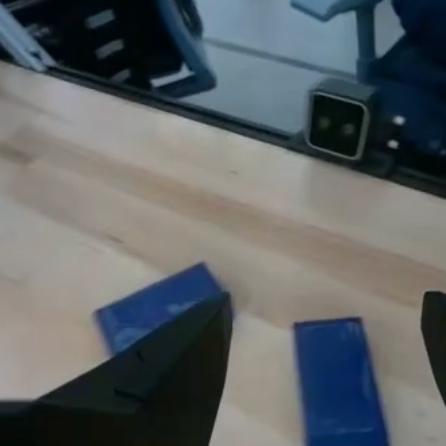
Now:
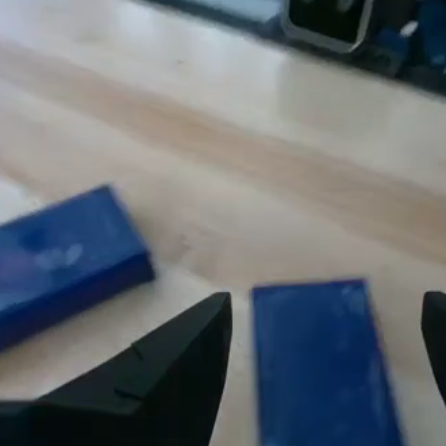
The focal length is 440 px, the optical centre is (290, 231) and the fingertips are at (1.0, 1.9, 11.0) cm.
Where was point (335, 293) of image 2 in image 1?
[342, 325]
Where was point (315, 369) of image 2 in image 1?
[331, 370]
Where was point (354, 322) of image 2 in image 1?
[354, 344]
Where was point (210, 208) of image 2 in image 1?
[263, 274]
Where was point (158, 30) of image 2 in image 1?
[217, 146]
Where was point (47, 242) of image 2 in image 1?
[172, 298]
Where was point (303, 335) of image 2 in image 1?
[324, 351]
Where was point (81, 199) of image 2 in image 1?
[187, 271]
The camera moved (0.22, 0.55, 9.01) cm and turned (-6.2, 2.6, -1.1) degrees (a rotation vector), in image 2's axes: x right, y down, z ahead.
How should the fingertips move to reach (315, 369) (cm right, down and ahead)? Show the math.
In image 1: (331, 370)
Lens distortion: small
Corrected for the turn = (331, 370) rotated by (6.2, -2.6, 1.1) degrees = (308, 319)
Shift in y = 319 - 369 = -50 px
Pixels from centre = 319 - 231 = 88 px
Depth = (focal length * move down - pixels from centre * move ahead) / shift = (440 * 0.55 - 88 * 9.01) / (-50) = (242 - 792.88) / (-50) = -550.88 / (-50) = 11.0 cm
Right of the camera = (x - centre x) * depth / focal length = (315 - 290) * 11.0 / 440 = 0.6 cm
Down from the camera = (y - centre y) * depth / focal length = (369 - 231) * 11.0 / 440 = 3.5 cm
From the fingertips = (right, down, depth) - fingertips = (0.6, 3.5, 11.0) - (1.0, 1.9, 11.0) = (-0.4, 1.6, 0.0) cm
Between the fingers? maybe
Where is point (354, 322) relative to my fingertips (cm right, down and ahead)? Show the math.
In image 1: (354, 344)
Lens distortion: small
Corrected for the turn = (354, 344) rotated by (6.2, -2.6, 1.1) degrees = (331, 295)
Shift in y = 295 - 322 = -27 px
Pixels from centre = 295 - 231 = 64 px
Depth = (focal length * move down - pixels from centre * move ahead) / shift = (440 * 0.55 - 64 * 9.01) / (-27) = (242 - 576.64) / (-27) = -334.64 / (-27) = 12.4 cm
Right of the camera = (x - centre x) * depth / focal length = (354 - 290) * 12.4 / 440 = 1.8 cm
Down from the camera = (y - centre y) * depth / focal length = (322 - 231) * 12.4 / 440 = 2.6 cm
From the fingertips = (right, down, depth) - fingertips = (1.8, 2.6, 12.4) - (1.0, 1.9, 11.0) = (0.8, 0.7, 1.4) cm
Between the fingers? maybe
